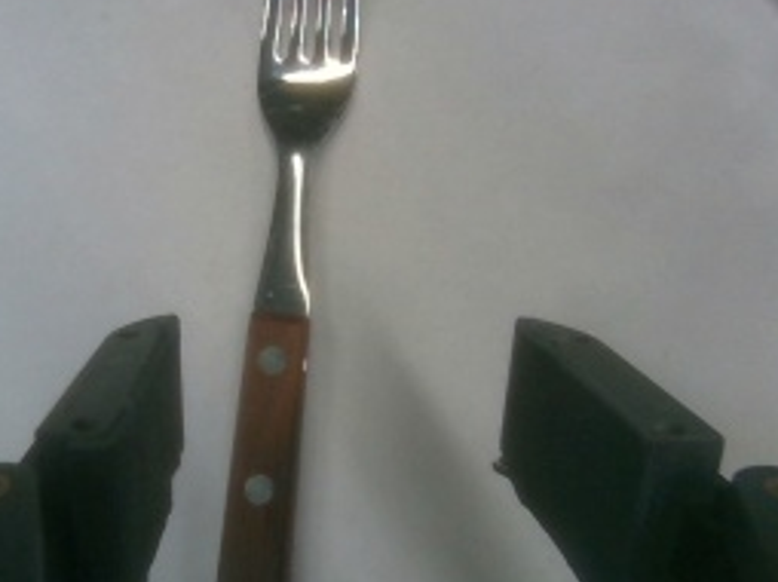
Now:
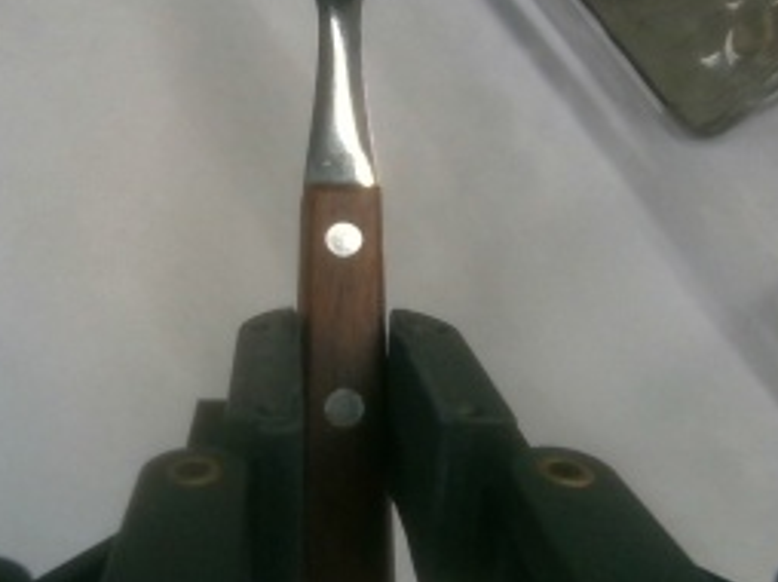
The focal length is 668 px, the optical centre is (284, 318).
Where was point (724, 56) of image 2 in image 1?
out of view
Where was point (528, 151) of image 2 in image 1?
[754, 107]
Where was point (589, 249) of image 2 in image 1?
out of view
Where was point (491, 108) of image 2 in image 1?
[704, 54]
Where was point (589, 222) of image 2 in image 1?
out of view
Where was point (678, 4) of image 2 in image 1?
out of view
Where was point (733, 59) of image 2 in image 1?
out of view
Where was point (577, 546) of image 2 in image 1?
on the gripper
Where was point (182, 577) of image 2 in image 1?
on the gripper
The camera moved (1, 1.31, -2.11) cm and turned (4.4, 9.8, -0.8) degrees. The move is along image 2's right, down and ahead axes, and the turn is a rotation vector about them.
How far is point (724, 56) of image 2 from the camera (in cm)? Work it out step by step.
In image 1: out of view, so can't triangulate
Depth by eye ≈ 16.5 cm
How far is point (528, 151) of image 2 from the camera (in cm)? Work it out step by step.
In image 1: (754, 107)
Lens distortion: small
With the camera's turn undone = (754, 107) rotated by (-4.4, -9.8, 0.8) degrees = (595, 184)
Parallax in x = 595 - 528 = 67 px
Pixels from centre = 595 - 284 = 311 px
Depth = (focal length × move right - pixels from centre × move ahead) / parallax = (668 × 1 - 311 × (-2.11)) / 67 = (668 - (-656.21)) / 67 = 1324.21 / 67 = 19.8 cm
